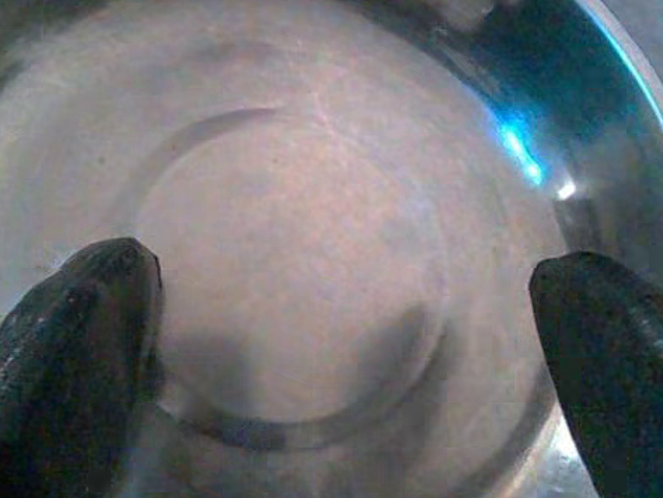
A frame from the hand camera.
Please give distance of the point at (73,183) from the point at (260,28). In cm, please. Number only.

5.5

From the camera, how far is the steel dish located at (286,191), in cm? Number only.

12.7

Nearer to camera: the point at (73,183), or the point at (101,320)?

point at (101,320)

